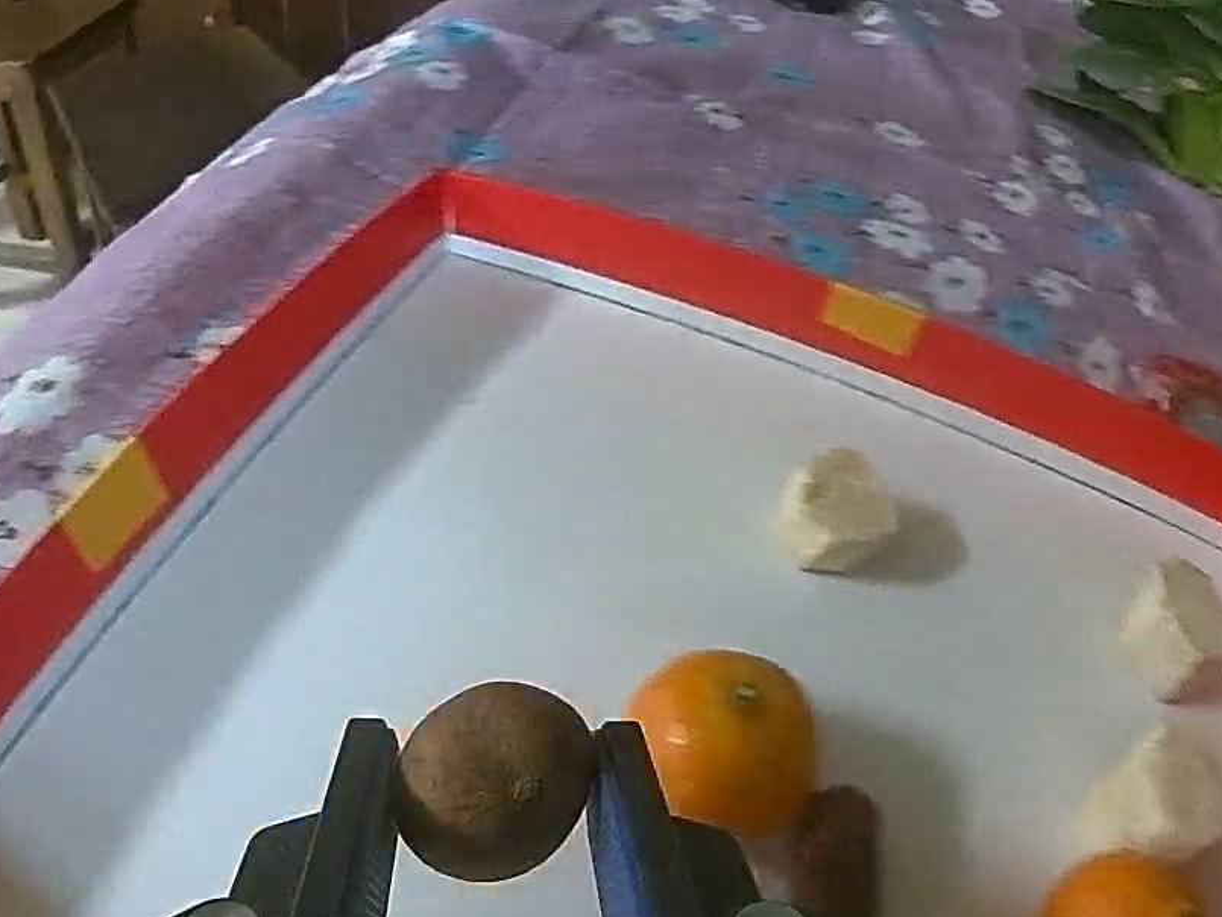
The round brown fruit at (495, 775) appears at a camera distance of 4 in.
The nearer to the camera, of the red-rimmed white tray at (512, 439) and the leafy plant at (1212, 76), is the red-rimmed white tray.
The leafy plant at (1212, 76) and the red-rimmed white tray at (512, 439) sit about 15 in from each other.
